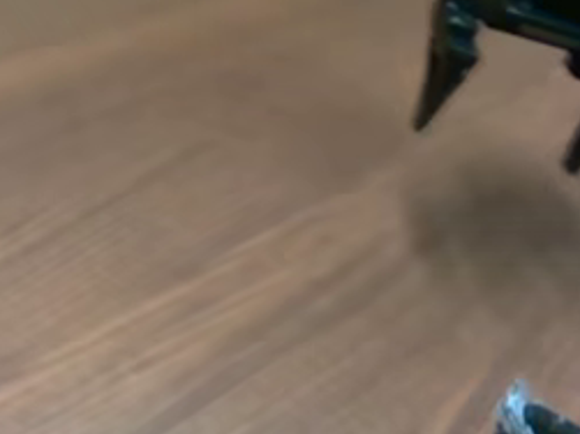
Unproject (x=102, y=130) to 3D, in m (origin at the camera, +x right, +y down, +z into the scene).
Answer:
(-0.160, -0.074, 0.624)

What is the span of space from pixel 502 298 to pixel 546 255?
0.065 metres

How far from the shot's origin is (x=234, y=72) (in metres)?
0.739

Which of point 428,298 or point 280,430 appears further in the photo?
point 428,298

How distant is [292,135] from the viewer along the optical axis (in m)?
0.653

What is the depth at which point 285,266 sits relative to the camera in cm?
51.2

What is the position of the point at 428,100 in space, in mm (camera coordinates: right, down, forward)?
(83, -74, 490)

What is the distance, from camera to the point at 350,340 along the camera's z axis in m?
0.464

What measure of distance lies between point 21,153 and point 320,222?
245mm

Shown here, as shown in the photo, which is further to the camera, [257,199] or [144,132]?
[144,132]

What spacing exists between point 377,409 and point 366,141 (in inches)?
11.15

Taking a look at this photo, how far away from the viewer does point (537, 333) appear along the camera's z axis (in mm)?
490

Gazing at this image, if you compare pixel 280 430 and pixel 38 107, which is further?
pixel 38 107

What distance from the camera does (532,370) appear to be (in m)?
0.464

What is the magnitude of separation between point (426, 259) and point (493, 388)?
110 millimetres

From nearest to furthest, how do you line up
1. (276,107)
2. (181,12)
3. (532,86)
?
1. (276,107)
2. (532,86)
3. (181,12)

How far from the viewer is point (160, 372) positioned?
0.422 m

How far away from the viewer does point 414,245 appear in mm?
545

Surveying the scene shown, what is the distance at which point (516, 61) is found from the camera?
32.28 inches

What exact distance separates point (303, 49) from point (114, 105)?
232 mm

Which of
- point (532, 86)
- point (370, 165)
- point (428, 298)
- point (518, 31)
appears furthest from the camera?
point (532, 86)

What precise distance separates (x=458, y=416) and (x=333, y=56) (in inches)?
17.83

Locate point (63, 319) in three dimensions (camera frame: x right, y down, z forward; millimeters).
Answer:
(-137, 63, 444)
